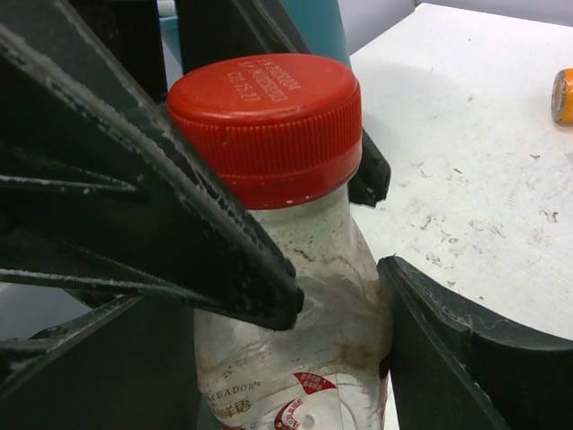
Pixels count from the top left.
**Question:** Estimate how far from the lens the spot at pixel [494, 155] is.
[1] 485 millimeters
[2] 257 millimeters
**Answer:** [1]

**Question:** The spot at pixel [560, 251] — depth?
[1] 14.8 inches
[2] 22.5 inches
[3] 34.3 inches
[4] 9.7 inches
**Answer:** [1]

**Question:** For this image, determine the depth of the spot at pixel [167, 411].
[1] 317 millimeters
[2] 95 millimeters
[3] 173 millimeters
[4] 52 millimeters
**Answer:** [2]

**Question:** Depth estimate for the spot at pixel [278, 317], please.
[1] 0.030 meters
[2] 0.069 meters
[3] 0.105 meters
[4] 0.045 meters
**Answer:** [2]

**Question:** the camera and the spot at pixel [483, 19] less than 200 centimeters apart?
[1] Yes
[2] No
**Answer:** [1]

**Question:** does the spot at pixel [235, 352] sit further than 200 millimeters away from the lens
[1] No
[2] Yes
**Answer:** [1]

